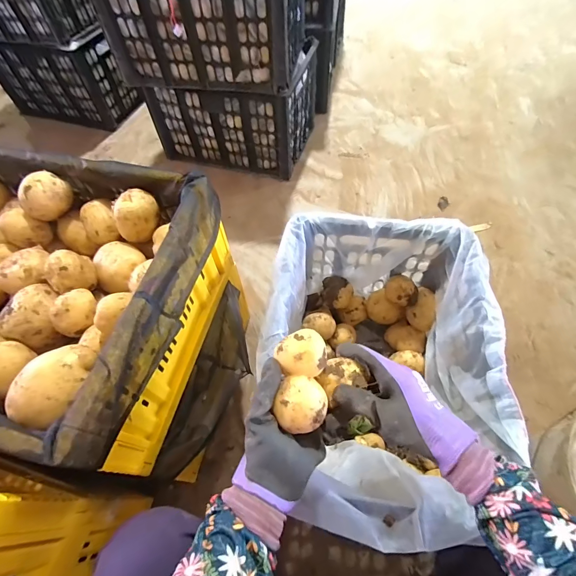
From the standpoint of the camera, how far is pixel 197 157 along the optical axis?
115.3cm

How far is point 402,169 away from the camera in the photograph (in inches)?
45.02

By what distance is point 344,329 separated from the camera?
764 millimetres

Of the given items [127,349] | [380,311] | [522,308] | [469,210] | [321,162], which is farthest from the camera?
[321,162]

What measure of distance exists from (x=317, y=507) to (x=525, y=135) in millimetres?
1500

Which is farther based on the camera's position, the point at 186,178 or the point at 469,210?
the point at 469,210

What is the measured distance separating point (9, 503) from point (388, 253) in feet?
2.218

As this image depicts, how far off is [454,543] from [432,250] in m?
0.477

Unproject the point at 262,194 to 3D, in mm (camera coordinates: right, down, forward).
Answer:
(-80, -298, 1077)

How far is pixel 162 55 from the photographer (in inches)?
34.06

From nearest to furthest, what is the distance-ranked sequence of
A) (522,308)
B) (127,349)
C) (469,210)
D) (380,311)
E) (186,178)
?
(127,349) < (186,178) < (380,311) < (522,308) < (469,210)

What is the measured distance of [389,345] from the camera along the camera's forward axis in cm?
78.7

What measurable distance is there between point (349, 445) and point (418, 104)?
128.5 cm

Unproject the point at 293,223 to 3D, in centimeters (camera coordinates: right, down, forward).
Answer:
(0.9, -12.1, 63.5)

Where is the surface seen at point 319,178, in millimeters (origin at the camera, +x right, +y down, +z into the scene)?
(102, -360, 1108)

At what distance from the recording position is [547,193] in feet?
3.486

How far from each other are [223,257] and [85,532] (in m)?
0.452

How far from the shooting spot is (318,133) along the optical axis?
1246mm

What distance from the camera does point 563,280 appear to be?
90.4cm

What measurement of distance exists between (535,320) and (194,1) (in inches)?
43.51

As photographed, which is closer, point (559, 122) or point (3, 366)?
point (3, 366)

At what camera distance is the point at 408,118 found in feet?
4.067

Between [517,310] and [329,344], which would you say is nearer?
[329,344]
